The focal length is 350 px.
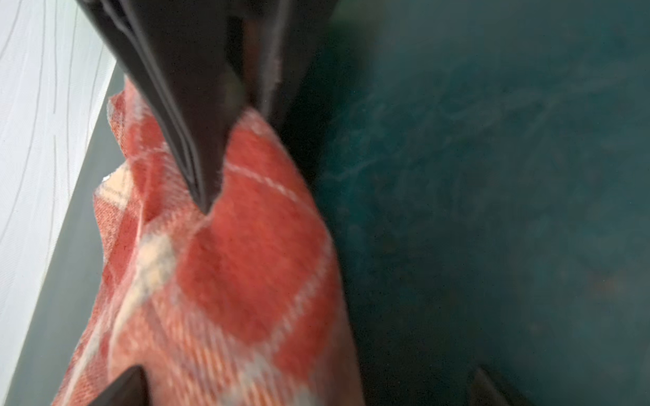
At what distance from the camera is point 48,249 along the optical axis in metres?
0.461

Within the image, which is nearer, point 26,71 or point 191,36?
point 191,36

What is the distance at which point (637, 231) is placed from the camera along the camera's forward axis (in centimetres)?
8.5

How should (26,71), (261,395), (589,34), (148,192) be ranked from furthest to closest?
(26,71), (148,192), (589,34), (261,395)

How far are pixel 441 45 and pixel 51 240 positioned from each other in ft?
1.765

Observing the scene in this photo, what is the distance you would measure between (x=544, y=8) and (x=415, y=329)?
0.102 metres

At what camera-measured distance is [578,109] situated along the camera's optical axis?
99mm

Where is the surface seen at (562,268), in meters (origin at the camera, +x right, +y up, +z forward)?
(0.061, -0.016, 0.093)

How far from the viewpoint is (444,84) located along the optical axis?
0.420 feet

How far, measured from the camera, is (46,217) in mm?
458

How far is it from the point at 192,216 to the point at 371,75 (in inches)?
3.69

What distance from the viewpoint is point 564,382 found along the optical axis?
8.8 cm

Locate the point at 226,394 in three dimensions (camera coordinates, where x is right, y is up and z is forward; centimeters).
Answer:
(-2.2, -4.0, 8.0)

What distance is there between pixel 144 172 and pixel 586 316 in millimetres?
141

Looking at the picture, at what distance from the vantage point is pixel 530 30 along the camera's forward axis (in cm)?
11.2

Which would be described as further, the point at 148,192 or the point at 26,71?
the point at 26,71

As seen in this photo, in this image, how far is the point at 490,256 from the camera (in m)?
0.105

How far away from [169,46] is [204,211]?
0.152 ft

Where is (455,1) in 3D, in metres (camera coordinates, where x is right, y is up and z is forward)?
(0.049, 0.071, 0.133)

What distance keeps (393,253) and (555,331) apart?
5.0 centimetres

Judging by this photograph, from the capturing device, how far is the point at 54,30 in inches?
18.01

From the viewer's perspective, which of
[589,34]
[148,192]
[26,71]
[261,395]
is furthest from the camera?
[26,71]

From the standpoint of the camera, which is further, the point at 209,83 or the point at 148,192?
the point at 148,192
